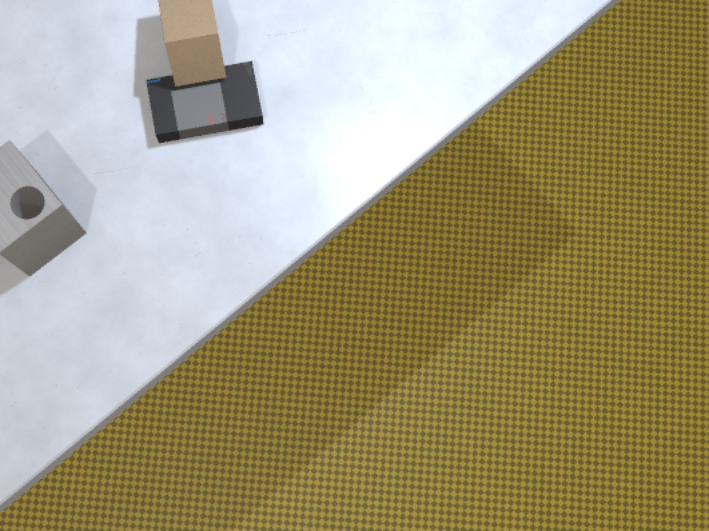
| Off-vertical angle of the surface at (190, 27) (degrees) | 70 |
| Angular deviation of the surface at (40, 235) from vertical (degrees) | 0 |
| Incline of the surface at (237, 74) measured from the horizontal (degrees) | 0 |
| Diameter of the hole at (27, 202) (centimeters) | 2.8 |
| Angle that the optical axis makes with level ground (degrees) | 75 |
